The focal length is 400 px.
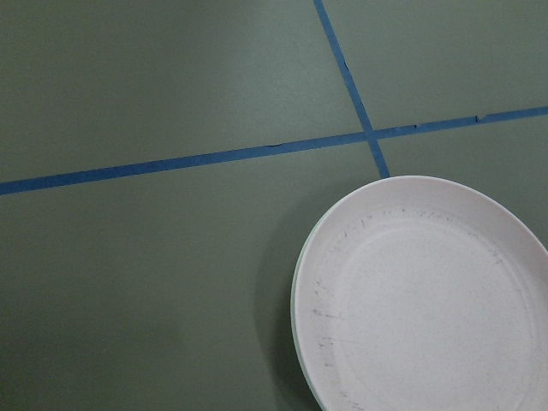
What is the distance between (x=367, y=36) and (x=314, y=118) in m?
0.13

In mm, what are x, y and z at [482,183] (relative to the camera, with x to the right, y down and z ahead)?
(209, -24, 399)

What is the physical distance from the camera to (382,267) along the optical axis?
33.8 centimetres

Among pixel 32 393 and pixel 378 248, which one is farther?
pixel 378 248

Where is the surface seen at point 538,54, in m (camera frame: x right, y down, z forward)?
(0.320, -0.186, 0.480)

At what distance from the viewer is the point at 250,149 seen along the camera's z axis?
0.37 meters

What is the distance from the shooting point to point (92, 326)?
0.30m

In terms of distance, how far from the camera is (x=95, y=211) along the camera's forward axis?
326 mm

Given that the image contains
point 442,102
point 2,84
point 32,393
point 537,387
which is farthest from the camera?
point 442,102

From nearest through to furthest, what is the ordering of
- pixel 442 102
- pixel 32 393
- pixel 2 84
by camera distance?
1. pixel 32 393
2. pixel 2 84
3. pixel 442 102

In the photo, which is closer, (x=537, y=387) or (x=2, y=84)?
(x=537, y=387)

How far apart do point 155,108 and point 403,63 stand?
0.886 ft

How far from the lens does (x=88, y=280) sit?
307 millimetres

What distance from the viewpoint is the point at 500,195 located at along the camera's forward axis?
1.305ft

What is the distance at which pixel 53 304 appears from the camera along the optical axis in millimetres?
297

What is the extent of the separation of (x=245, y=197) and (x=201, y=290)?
3.50 inches

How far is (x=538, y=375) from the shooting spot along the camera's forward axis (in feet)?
1.06

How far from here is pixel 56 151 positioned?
0.34 m

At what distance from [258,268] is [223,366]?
0.261 feet

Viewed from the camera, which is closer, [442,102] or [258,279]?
[258,279]

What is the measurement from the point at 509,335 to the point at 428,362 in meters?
0.08

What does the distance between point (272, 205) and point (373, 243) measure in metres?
0.09

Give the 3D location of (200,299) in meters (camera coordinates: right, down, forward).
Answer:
(-0.058, 0.072, 0.315)
